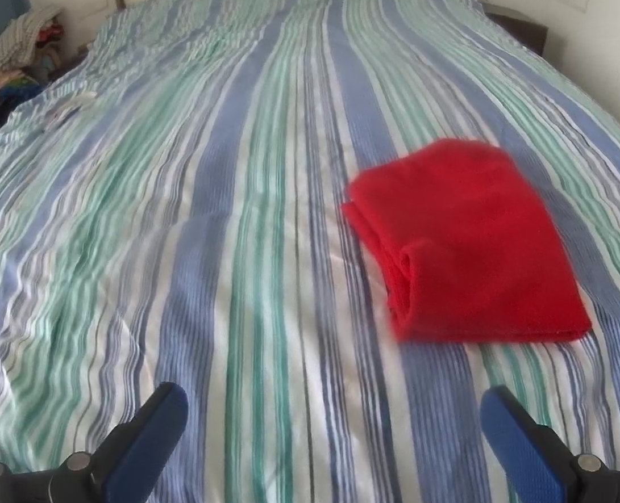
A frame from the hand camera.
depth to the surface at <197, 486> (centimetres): 18.6
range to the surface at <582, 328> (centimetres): 22.7
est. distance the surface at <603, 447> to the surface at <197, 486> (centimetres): 30.4
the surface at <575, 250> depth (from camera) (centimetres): 29.1
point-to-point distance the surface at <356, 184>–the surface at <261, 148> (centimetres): 15.4
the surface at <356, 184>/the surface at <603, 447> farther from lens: surface at <356, 184>
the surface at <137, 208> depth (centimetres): 38.1
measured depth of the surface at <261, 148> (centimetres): 42.8
